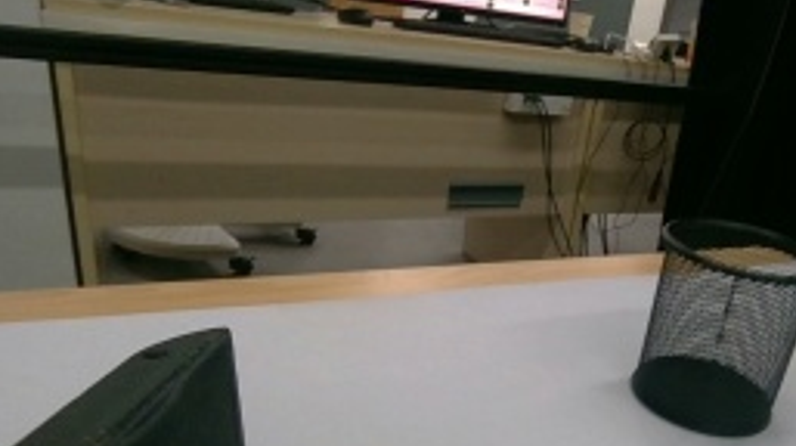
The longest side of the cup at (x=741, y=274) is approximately 13cm.
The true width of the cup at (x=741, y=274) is 7cm.
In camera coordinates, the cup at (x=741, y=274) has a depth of 33cm.
